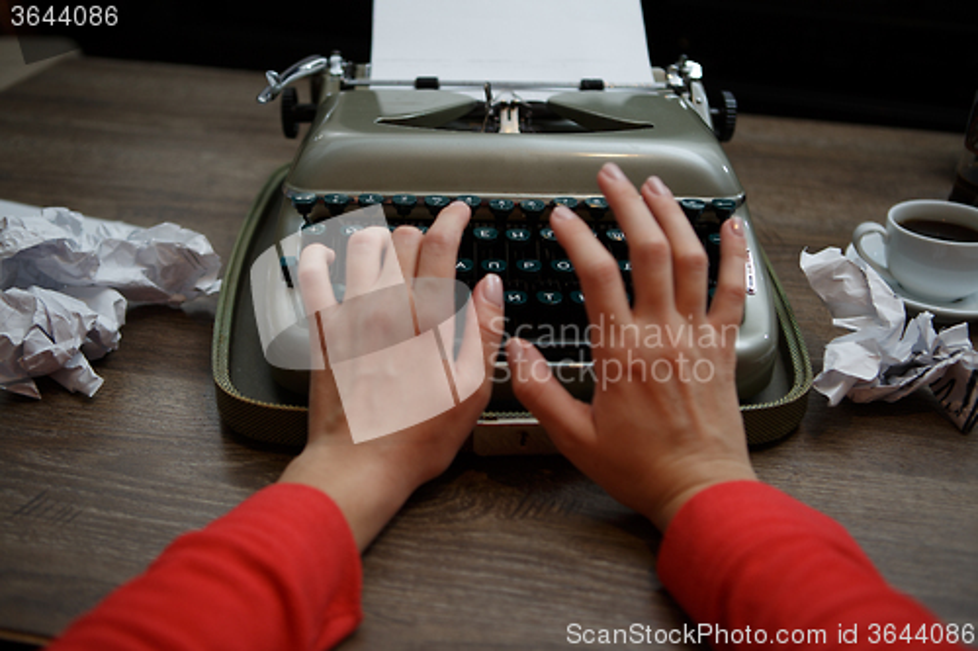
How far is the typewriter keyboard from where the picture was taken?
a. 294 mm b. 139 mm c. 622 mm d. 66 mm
c.
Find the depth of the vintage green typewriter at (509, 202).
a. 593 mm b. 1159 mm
a.
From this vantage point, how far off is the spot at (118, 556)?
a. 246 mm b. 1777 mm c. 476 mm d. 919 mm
c.
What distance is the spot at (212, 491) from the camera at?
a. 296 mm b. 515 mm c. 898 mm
b.
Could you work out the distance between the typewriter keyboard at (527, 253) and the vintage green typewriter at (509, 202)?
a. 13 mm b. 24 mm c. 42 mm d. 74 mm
c.
